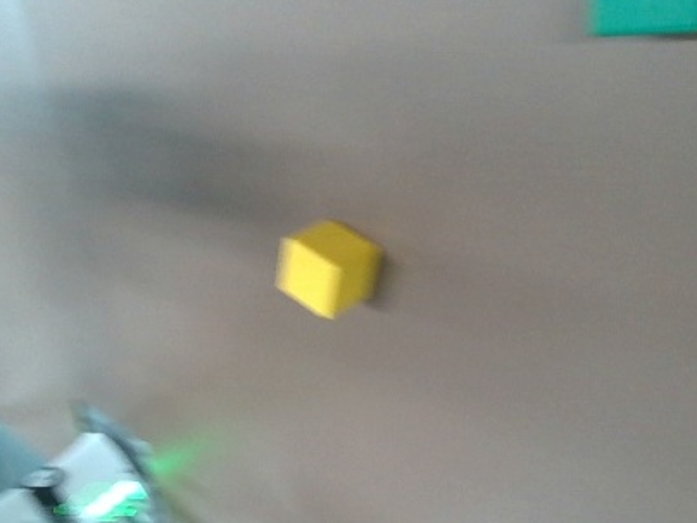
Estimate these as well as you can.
Give me the width of the yellow cube located at [330, 264], please. Measure in centimeters.
about 8.1 cm
